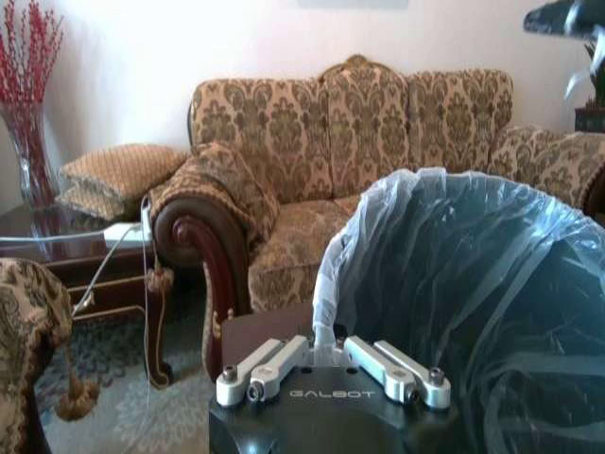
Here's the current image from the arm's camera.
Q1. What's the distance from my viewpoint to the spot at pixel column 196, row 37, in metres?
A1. 1.761 metres

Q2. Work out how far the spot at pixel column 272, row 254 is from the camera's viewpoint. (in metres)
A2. 1.204 metres

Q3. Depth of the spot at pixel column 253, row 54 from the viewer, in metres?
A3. 1.860 metres

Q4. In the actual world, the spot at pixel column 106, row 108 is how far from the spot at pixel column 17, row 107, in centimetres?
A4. 37.2 centimetres

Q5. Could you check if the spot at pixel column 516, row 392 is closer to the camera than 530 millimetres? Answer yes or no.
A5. yes

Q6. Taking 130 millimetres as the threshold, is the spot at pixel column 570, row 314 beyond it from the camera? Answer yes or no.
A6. yes

